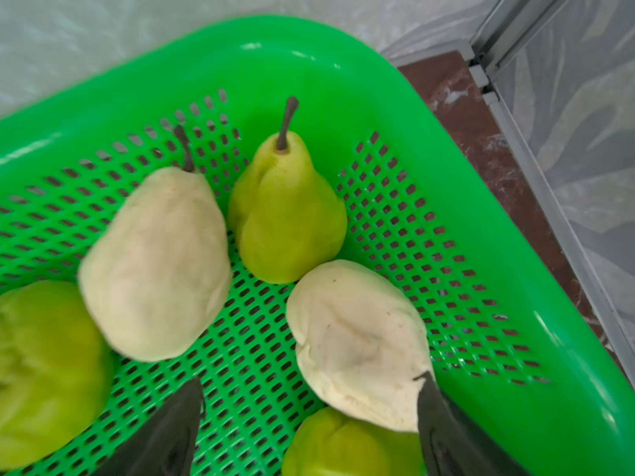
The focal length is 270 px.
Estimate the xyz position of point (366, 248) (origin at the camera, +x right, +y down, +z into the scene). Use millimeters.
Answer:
(31, 6, 174)

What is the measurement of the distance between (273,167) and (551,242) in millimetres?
233

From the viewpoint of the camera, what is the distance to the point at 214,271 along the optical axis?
12.4 cm

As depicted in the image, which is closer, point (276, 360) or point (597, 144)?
point (276, 360)

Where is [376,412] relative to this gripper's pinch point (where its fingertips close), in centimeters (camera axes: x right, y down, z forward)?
(3.0, 2.4, 3.0)

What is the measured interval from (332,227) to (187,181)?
7.4cm

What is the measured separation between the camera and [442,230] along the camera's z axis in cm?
12.2

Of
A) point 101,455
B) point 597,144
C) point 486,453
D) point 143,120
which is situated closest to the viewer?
point 486,453

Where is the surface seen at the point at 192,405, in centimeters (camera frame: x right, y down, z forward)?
(-4.1, 5.1, 8.5)

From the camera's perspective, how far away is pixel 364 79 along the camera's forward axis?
11.7 cm

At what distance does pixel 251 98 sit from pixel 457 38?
251 millimetres

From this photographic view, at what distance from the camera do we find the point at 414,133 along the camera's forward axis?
0.116 meters

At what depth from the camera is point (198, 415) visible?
9.0 cm

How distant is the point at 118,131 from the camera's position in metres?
0.110

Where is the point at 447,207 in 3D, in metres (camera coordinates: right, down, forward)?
(0.055, -0.012, 0.116)

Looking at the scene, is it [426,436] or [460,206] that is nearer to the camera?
[426,436]

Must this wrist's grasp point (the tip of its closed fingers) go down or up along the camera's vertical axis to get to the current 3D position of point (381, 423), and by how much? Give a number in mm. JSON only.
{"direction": "down", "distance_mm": 30}

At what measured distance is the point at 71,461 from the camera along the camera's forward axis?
15.0cm

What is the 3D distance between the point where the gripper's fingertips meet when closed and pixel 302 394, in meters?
0.091

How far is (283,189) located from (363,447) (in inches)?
4.64

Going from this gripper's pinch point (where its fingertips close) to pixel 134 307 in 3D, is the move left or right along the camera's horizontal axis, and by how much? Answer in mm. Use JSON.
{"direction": "left", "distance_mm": 76}

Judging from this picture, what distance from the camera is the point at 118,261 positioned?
4.41 inches

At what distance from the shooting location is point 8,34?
0.136 meters

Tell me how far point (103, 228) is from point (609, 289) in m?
0.417

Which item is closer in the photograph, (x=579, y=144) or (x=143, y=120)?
(x=143, y=120)

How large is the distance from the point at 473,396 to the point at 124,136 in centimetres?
21.7

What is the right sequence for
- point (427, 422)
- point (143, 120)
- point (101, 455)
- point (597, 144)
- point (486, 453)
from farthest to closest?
point (597, 144), point (101, 455), point (143, 120), point (427, 422), point (486, 453)
